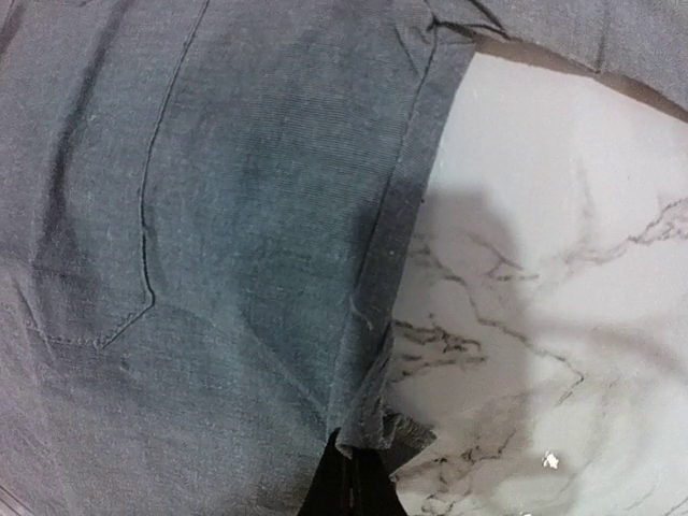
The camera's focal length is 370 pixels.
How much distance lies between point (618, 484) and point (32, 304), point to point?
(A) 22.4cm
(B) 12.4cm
A
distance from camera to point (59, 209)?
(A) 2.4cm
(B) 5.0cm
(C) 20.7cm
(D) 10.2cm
D
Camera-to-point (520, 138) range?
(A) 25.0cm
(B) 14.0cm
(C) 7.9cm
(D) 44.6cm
C
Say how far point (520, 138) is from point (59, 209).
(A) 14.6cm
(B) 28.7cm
A
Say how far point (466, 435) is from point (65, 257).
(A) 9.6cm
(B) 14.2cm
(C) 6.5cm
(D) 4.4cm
B
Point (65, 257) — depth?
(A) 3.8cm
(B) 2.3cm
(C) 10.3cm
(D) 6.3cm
C
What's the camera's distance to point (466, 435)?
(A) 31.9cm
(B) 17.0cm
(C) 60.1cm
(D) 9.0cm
D
